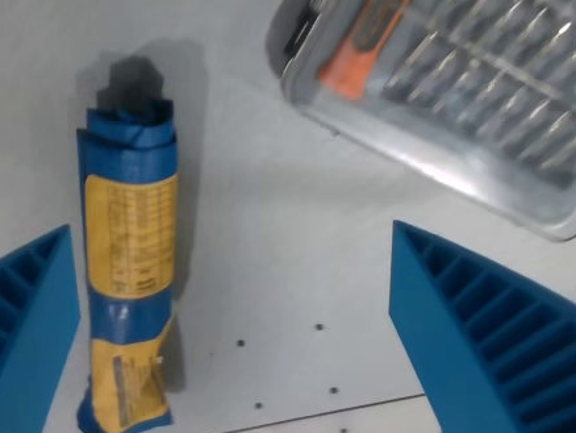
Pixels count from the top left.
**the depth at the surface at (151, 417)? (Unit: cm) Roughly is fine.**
34 cm.

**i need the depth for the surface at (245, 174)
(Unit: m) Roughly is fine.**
0.32 m.

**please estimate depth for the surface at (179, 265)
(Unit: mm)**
337 mm.

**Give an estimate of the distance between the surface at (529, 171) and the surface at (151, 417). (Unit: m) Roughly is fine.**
0.18 m.

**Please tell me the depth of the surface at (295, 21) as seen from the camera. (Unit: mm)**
296 mm.

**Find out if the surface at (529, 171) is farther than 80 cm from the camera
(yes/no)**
No.

